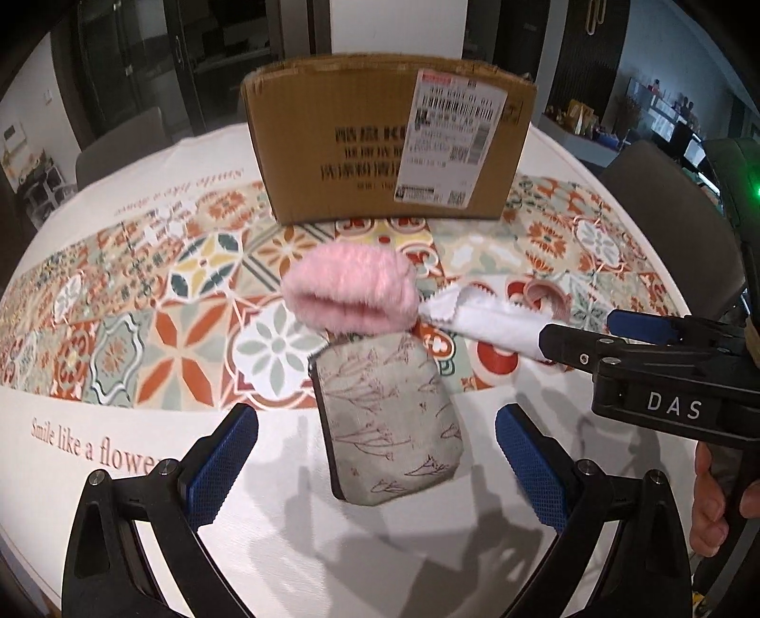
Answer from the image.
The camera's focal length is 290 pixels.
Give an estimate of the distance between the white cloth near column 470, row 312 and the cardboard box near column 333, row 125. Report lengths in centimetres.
About 17.4cm
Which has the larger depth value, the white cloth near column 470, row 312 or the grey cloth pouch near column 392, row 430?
The white cloth
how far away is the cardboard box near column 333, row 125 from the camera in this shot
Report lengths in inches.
About 7.2in
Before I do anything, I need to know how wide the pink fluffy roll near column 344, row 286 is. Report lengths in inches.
About 2.4in
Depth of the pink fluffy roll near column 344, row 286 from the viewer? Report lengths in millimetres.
About 170mm
